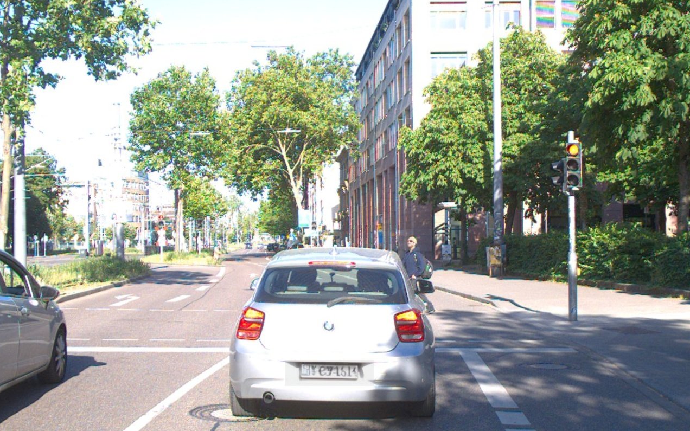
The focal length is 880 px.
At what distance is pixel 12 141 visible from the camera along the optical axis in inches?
844

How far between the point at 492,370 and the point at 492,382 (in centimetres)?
92

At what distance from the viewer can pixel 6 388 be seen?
7.16 m

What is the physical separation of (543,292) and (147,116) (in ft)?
135

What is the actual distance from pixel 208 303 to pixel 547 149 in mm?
15616

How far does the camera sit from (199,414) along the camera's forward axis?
777cm

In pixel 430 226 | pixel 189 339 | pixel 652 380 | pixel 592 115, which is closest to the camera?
pixel 652 380

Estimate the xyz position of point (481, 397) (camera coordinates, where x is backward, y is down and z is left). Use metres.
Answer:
(-8.43, 1.68, -1.32)

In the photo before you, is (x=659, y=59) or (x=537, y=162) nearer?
(x=659, y=59)

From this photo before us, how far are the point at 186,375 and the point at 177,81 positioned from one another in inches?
2179

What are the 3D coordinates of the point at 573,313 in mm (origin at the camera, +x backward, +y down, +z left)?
(-16843, 1812, -4414)

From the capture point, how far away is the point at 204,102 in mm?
61152

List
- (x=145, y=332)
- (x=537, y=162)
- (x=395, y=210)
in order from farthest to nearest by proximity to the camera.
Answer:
(x=395, y=210)
(x=537, y=162)
(x=145, y=332)

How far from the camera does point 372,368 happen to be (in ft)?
22.5

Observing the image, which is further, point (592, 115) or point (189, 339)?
point (592, 115)

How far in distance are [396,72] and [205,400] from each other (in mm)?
61450

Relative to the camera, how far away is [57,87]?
21.7 meters

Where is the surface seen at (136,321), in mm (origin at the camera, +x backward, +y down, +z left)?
(-16502, 1898, 3932)

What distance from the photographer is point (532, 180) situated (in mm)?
37196

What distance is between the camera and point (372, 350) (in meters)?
6.91

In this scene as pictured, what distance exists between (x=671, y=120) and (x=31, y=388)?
59.3ft

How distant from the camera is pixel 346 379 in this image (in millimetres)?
6961

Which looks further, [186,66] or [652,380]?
[186,66]
